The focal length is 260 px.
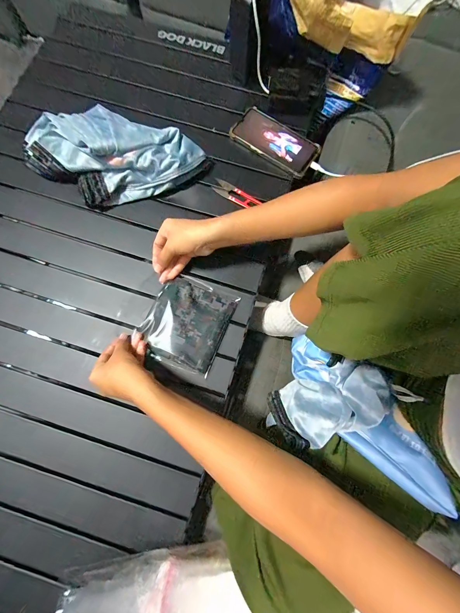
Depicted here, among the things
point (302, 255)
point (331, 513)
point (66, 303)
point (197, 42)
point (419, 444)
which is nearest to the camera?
point (331, 513)

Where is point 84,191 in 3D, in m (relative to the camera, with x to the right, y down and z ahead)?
(-0.256, -0.201, 0.458)

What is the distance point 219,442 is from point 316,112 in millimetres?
691

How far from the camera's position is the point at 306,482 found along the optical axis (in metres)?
0.245

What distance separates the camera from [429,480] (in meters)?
0.329

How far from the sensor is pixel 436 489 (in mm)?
325

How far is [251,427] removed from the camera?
0.434 m

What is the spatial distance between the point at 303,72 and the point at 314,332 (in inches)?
22.02

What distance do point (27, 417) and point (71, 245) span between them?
283 millimetres

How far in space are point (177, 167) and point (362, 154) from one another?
40.8 cm

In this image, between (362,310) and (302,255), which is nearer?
(362,310)

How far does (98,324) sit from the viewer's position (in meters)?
0.429

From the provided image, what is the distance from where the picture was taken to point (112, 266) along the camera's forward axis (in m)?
0.455

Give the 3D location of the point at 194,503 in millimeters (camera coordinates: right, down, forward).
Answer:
(-52, 290, 384)

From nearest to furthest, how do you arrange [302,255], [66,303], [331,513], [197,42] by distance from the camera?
1. [331,513]
2. [66,303]
3. [302,255]
4. [197,42]

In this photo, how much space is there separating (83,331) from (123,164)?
0.967 feet

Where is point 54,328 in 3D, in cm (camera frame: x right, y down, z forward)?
(-28.9, 3.5, 42.8)

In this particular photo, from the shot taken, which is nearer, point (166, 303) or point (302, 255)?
point (166, 303)

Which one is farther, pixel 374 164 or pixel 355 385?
pixel 374 164

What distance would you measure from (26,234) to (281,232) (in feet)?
1.450

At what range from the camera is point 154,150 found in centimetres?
44.9

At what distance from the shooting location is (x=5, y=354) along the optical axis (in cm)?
41.8

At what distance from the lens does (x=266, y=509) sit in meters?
0.239
